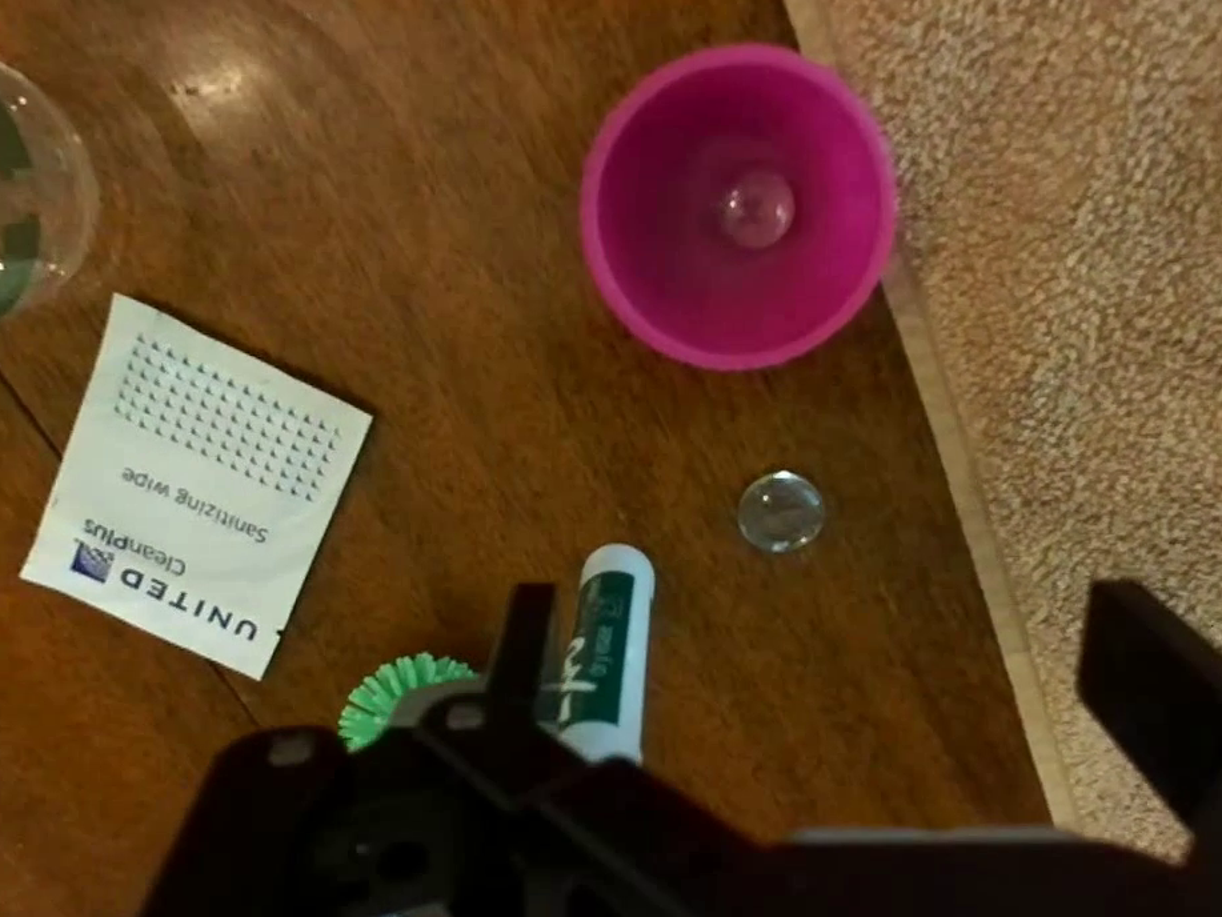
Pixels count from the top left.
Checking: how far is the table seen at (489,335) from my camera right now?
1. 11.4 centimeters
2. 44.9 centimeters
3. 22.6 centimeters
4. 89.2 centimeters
3. 22.6 centimeters

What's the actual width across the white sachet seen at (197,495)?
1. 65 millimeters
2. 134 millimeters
1. 65 millimeters

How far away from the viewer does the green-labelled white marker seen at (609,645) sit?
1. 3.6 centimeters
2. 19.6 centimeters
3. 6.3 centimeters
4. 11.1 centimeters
2. 19.6 centimeters

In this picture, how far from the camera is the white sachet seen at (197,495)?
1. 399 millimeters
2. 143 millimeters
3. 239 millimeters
3. 239 millimeters

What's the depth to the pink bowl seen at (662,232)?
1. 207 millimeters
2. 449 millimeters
1. 207 millimeters

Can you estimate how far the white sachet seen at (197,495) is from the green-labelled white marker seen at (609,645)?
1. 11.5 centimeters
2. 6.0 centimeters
1. 11.5 centimeters

